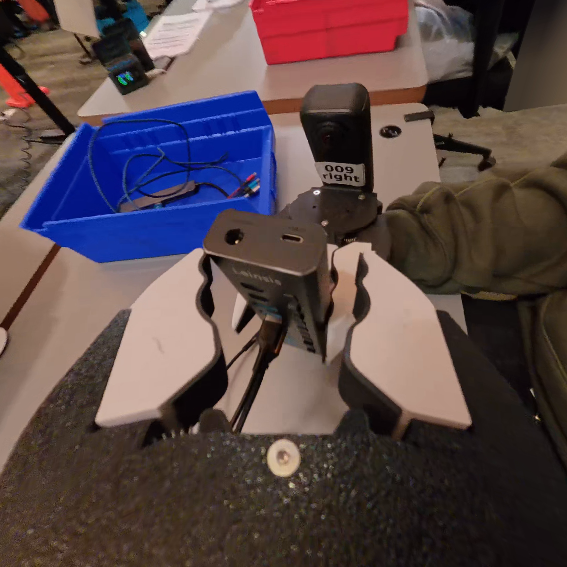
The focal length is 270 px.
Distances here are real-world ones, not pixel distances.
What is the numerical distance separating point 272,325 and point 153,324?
0.315 feet

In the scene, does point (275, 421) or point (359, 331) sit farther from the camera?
point (275, 421)

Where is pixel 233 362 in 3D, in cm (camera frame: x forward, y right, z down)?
(30.0, -5.6, 8.7)

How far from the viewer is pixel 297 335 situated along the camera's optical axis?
18.4cm

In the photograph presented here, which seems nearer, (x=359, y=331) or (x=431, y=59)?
(x=359, y=331)

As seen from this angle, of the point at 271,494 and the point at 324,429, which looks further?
the point at 324,429

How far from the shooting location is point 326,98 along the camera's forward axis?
0.551 feet

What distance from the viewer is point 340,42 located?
52.2 centimetres

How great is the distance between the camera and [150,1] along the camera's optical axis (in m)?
3.33

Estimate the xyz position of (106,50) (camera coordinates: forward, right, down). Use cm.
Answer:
(59.1, -40.0, -52.3)

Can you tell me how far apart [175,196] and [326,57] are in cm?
44.4

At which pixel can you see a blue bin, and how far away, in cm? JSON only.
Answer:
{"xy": [145, 229], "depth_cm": 32.8}

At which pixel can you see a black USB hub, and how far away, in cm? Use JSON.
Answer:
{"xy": [270, 271], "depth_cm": 10.6}

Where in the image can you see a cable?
[267, 334]

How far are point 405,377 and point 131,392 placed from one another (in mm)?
67

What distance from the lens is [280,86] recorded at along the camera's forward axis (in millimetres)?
533

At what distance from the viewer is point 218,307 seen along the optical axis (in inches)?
13.44

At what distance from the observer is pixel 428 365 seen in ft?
0.23

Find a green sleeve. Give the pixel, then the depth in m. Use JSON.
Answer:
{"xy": [486, 222], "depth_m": 0.256}

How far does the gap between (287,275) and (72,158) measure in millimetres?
460

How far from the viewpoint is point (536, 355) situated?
0.26 metres
